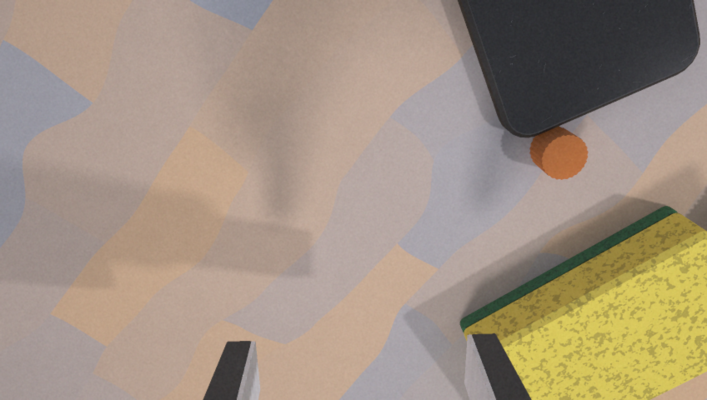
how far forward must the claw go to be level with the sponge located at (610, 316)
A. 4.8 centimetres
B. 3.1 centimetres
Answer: B
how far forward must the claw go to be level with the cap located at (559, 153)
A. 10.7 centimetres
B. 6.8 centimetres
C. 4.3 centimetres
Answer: C
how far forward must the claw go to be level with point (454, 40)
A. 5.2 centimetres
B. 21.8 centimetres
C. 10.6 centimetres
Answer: A
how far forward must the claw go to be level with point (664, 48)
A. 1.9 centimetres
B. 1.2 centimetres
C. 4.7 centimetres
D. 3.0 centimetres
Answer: C
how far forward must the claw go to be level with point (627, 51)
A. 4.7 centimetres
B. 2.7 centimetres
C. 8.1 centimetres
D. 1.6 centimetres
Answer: A
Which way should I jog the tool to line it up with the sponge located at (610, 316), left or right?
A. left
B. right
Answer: B
